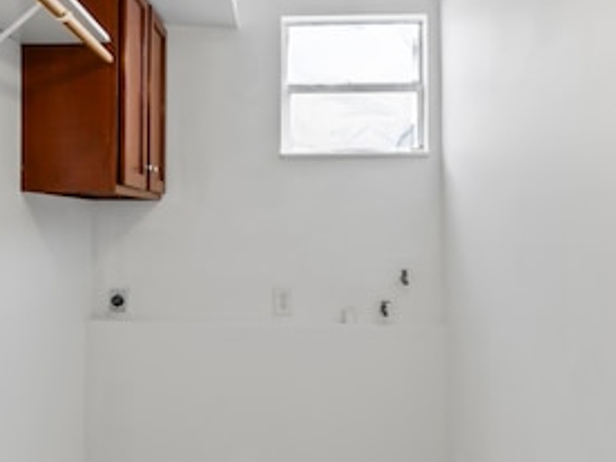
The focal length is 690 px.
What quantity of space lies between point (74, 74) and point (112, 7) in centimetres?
26

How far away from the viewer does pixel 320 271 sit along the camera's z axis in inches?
128

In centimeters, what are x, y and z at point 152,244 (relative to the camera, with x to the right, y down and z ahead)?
(-73, 6, 319)

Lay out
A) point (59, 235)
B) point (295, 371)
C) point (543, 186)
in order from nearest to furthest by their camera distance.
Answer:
point (543, 186) → point (59, 235) → point (295, 371)

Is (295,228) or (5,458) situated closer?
(5,458)

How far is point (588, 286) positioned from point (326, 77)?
191 centimetres

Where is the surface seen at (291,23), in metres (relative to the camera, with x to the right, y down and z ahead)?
(-0.09, -1.00, 3.30)

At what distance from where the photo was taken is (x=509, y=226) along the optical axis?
2.35 metres

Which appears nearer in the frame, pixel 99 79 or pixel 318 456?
pixel 99 79

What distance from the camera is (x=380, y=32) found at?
3368 mm

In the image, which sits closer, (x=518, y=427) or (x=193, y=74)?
(x=518, y=427)

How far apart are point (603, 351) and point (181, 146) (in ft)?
6.92

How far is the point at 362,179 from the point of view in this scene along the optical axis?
3242mm

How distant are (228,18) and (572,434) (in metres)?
2.17

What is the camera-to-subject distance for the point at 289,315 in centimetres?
324

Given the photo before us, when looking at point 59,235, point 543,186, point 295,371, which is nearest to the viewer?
point 543,186

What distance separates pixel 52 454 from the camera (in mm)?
2681

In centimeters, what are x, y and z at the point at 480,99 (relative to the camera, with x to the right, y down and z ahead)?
(64, -50, 264)

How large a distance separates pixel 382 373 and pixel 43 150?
181 cm

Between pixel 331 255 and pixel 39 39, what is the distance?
1619mm

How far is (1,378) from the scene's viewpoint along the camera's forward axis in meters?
2.17

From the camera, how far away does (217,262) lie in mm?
3217

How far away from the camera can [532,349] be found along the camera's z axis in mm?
2150
